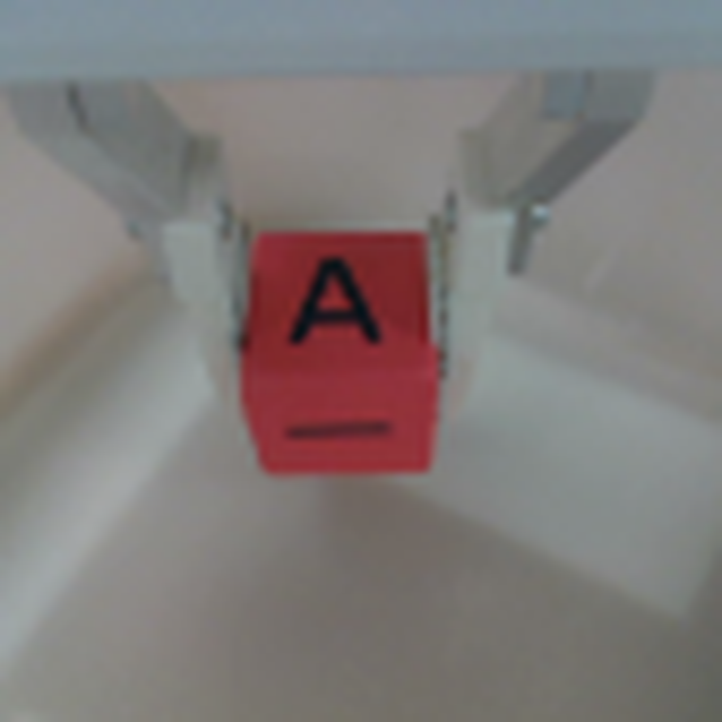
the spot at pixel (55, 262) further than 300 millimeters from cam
no
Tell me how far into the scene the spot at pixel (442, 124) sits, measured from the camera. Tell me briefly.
I'd estimate 220 millimeters.
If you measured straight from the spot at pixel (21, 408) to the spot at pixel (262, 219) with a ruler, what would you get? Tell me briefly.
Roughly 82 millimeters in a straight line.
